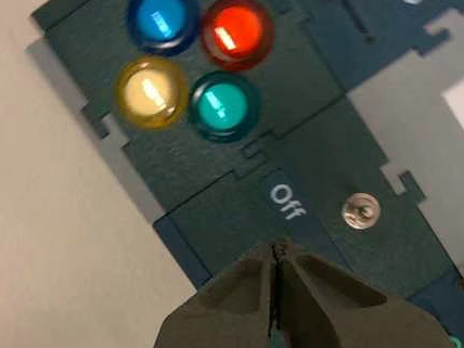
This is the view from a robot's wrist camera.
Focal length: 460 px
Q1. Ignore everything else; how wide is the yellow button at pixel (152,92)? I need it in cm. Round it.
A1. My estimate is 3 cm.

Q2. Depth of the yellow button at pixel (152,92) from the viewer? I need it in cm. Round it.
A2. The camera is 20 cm from the yellow button at pixel (152,92).

